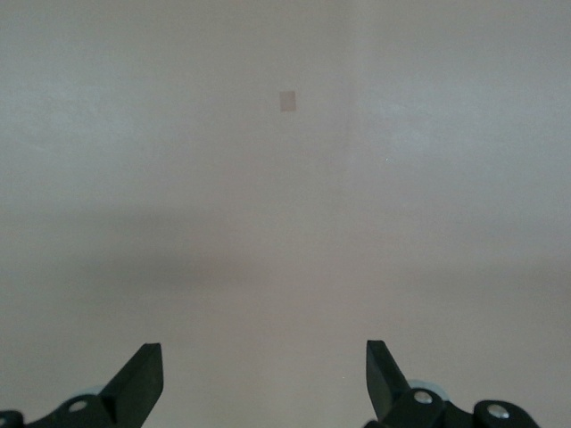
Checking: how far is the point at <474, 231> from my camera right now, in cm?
56.2 cm
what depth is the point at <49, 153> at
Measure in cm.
53.2 cm
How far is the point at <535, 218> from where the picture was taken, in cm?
55.9 cm
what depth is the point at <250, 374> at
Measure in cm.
60.4 cm
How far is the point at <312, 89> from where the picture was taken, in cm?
52.0 cm
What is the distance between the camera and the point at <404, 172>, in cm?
54.4 cm
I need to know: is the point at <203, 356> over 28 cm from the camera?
Yes
